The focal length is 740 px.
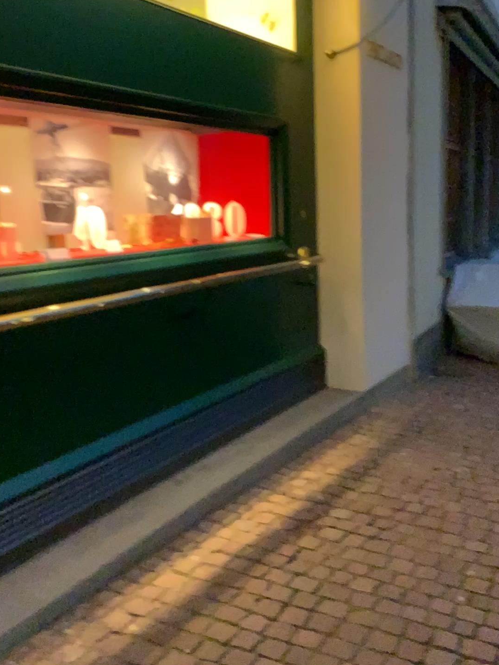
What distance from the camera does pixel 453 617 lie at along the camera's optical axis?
2.56 metres

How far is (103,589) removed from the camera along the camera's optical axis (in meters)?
2.66

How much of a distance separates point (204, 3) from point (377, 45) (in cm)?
126

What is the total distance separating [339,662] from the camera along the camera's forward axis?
7.55 feet

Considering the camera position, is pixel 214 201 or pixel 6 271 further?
pixel 214 201

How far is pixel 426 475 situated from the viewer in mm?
3863

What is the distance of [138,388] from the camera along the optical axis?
3329mm

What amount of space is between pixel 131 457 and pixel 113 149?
1.67 m

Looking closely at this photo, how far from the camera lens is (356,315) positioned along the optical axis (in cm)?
490

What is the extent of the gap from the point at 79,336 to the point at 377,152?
2736 millimetres

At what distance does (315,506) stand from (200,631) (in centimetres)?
111

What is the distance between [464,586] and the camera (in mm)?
2767

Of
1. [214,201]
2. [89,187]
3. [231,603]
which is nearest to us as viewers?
[231,603]

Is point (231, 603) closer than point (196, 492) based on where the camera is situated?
Yes

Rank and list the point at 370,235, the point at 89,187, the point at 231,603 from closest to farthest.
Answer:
the point at 231,603
the point at 89,187
the point at 370,235

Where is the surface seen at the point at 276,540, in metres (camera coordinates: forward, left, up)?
(3.09, -0.11, -0.86)

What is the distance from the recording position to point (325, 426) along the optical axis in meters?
4.49

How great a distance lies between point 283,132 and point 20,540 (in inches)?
111

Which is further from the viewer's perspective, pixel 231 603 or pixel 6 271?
pixel 6 271

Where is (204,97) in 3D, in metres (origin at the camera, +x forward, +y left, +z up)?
(3.63, 0.23, 1.17)

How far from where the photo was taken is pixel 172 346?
3536mm

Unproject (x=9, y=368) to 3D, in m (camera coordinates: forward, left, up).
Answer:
(2.67, 0.86, -0.13)

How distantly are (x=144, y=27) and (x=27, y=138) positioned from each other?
2.43 ft
